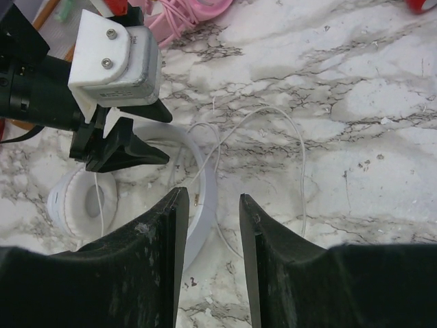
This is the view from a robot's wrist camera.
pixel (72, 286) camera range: 46 mm.
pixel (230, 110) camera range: 336 mm.
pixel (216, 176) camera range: 318 mm.
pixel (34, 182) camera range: 450 mm.
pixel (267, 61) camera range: 334 mm.
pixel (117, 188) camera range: 375 mm.
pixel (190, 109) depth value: 361 mm.
